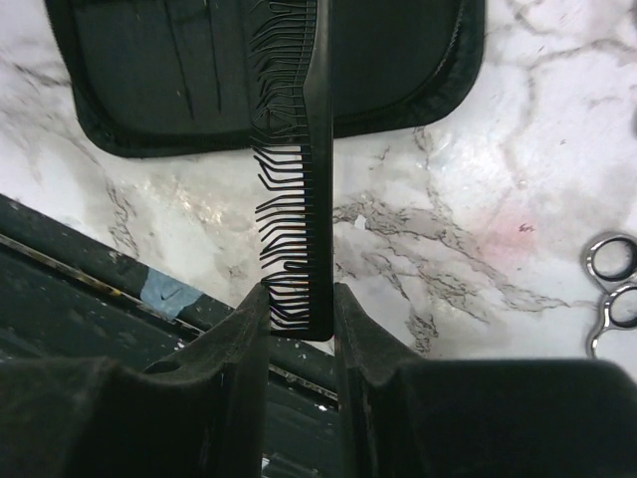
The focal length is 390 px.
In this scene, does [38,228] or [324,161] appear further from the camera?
[38,228]

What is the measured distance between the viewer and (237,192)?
0.661ft

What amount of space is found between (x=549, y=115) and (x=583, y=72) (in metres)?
0.023

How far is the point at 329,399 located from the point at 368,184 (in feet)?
0.408

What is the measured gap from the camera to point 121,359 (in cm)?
22.5

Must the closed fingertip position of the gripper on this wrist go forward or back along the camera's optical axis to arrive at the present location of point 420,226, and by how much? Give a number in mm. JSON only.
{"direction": "forward", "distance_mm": 49}

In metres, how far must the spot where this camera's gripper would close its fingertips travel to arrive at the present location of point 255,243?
0.066

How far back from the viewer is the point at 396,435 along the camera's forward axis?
4.4 cm

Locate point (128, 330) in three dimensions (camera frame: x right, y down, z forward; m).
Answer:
(-0.110, 0.051, 0.222)

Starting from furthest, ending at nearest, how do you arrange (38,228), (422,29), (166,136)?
(38,228) > (166,136) > (422,29)

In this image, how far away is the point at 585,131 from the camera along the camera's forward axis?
0.184 metres

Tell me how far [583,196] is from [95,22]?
0.253 m

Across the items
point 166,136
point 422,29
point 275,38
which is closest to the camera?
point 275,38

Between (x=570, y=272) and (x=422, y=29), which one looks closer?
(x=422, y=29)

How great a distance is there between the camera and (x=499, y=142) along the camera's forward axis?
0.188 meters

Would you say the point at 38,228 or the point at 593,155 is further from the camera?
the point at 38,228

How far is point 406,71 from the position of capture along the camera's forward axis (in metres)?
0.180

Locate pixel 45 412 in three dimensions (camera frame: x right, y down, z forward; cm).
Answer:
(-2.2, 1.4, 3.1)

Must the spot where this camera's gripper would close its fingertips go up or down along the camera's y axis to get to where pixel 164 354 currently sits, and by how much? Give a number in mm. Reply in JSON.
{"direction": "down", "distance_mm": 45}

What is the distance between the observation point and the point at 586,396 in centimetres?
3.2

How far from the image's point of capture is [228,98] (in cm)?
18.7

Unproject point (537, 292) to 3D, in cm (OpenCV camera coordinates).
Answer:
(11.2, 2.6, 20.0)

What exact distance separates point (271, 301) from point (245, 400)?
51 mm

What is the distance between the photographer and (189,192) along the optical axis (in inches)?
8.01

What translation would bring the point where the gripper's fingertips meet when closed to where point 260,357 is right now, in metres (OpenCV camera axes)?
(-0.010, 0.011, -0.047)

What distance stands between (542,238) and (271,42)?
0.531 feet

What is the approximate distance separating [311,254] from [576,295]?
15.4cm
